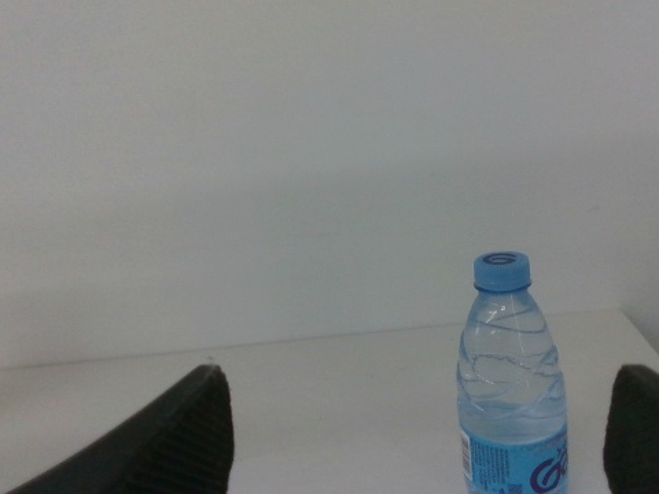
Q1. Right or left: which way to slide the gripper toward the bottle? Tell me briefly.
A1. The answer is right.

Q2. how far do the fingers have to go forward to get to the bottle
Use cm. Tell me briefly.
A2. Roughly 20.5 centimeters ahead of the tips.

